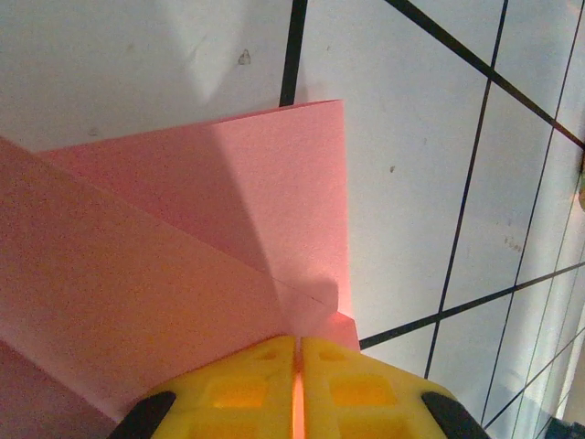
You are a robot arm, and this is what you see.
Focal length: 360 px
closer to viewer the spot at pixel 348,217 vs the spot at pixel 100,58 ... spot at pixel 100,58
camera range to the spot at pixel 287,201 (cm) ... 8
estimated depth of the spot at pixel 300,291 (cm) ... 9
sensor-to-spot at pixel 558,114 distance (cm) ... 21
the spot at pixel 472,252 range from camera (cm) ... 16
